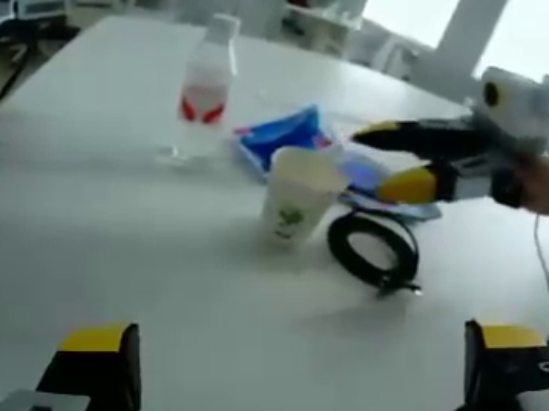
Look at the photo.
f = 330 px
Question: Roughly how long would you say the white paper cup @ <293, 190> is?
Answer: Approximately 9.4 cm.

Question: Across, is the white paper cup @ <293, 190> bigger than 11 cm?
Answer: No.

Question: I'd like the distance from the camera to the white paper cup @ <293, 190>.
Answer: Approximately 28.3 cm.

